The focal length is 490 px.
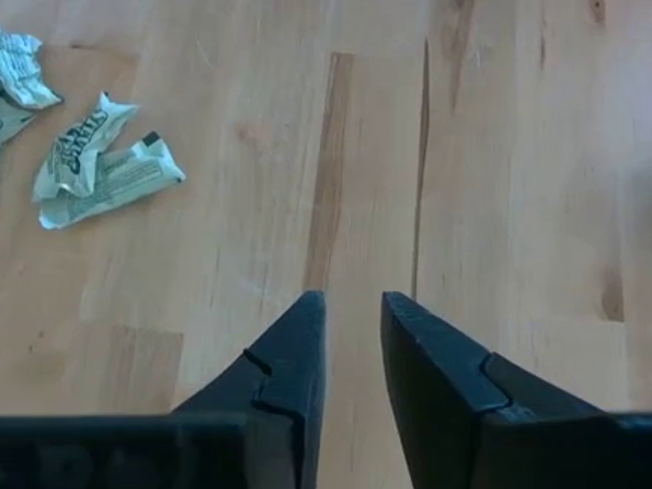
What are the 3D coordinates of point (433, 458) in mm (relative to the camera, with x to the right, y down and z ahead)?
(17, 34, 79)

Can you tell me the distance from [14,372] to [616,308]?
237mm

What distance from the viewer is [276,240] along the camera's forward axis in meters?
0.202

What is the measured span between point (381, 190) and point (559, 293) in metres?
0.083

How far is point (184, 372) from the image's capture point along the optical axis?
0.612ft

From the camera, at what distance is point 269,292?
0.196 m

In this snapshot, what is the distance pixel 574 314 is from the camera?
0.199m

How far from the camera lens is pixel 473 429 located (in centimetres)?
6.5

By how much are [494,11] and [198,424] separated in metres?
0.254

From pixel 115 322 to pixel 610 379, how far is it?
194mm

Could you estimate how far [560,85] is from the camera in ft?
0.745

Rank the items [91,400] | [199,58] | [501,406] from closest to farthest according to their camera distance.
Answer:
1. [501,406]
2. [91,400]
3. [199,58]

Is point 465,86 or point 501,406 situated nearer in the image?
point 501,406

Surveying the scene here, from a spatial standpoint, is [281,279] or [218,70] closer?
[281,279]

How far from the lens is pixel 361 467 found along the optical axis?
18.0 cm

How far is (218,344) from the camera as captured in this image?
0.190m

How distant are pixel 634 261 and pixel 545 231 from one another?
1.51 inches

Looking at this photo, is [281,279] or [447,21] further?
[447,21]

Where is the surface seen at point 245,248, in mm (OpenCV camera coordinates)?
(-33, 1, 200)

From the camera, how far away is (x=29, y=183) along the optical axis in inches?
8.03

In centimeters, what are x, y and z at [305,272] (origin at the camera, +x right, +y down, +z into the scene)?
(-0.8, 1.1, 19.9)

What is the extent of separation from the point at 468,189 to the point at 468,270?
0.117 feet

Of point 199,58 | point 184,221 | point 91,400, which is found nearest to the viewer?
point 91,400
